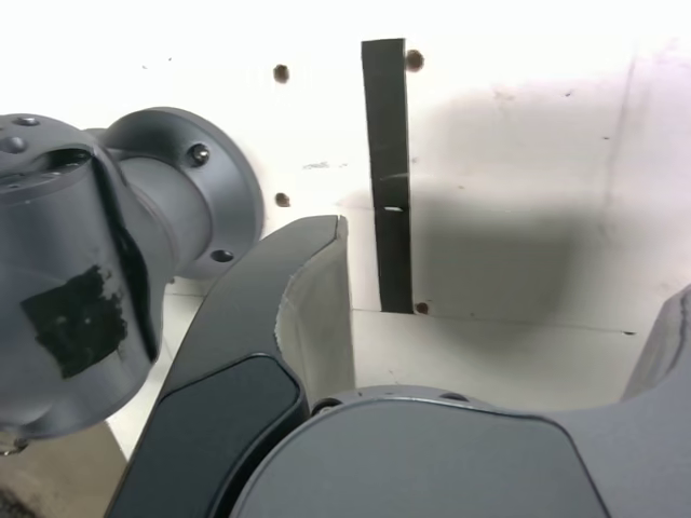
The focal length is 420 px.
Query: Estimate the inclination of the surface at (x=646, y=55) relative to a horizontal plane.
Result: 0 degrees
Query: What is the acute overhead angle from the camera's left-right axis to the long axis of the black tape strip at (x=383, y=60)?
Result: 84 degrees
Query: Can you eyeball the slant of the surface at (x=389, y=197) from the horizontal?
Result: 0 degrees
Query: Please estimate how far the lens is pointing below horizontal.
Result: 57 degrees
